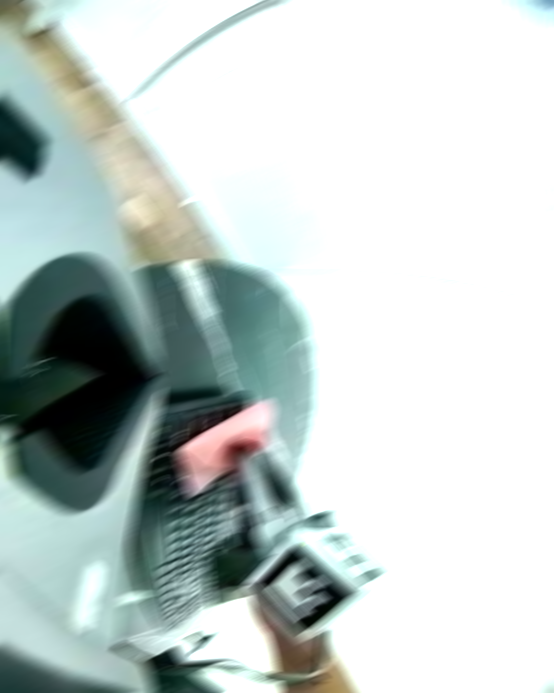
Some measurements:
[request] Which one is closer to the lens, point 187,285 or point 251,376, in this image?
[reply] Point 187,285, by the look of it.
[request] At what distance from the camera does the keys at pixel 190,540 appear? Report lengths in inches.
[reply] 6.9 inches or so.
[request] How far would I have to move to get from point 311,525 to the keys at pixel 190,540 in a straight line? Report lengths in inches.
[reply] Around 6.2 inches, point to point.
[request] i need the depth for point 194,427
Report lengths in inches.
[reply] 7.0 inches.
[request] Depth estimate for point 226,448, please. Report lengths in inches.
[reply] The camera is 7.9 inches from point 226,448.
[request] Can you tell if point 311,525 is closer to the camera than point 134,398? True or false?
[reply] false
